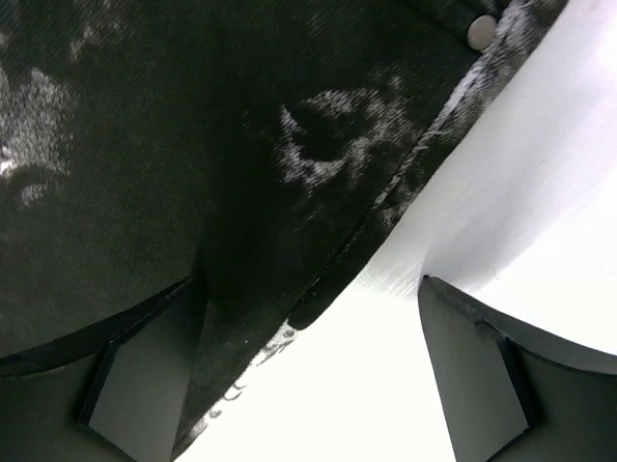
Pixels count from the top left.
> Okay, the button near [482, 29] versus the spot at [86, 370]: which one's closer to the camera?
spot at [86, 370]
> Could you estimate how far the spot at [507, 436] is from the camera (mm)? A rough figure will do.
82
> From this vantage point, how far off is the spot at [349, 409] (mm)? A rough figure will do.
184
> Depth-wise, which is further back, the spot at [382, 354] or the spot at [68, 65]?
spot at [382, 354]
